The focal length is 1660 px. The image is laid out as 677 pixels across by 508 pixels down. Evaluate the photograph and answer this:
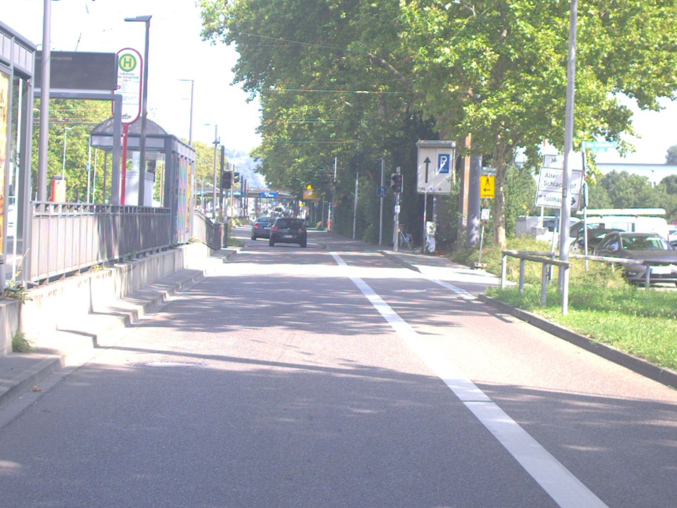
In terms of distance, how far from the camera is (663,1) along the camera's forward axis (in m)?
47.0

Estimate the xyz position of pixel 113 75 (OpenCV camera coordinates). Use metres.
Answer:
(-3.71, -2.93, 27.26)

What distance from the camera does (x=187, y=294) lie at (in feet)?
92.7

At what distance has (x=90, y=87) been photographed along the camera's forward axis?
2730 cm

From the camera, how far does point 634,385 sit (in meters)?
14.5

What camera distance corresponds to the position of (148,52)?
3015 cm

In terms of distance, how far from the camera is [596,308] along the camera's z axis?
2320 centimetres

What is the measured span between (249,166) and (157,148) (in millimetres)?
37368

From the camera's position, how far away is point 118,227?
2448cm

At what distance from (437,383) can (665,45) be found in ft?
123

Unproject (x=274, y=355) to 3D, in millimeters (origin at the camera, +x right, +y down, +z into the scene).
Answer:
(-646, 1017, 16739)

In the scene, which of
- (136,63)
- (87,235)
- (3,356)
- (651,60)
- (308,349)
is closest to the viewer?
(3,356)

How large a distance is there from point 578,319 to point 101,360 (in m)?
7.79

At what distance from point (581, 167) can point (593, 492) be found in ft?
109

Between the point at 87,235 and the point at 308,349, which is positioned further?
the point at 87,235

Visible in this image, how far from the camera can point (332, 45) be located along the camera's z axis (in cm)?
6033

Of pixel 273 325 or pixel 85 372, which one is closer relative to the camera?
pixel 85 372

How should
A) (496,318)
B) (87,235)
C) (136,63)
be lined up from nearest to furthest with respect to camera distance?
(87,235) < (496,318) < (136,63)

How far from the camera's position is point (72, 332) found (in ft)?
57.1

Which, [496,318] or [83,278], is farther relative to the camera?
[496,318]

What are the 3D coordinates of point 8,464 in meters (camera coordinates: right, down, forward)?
(-1.91, 1.21, 9.52)

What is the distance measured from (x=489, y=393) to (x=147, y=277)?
14861 millimetres

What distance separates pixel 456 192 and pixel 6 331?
50.7 metres
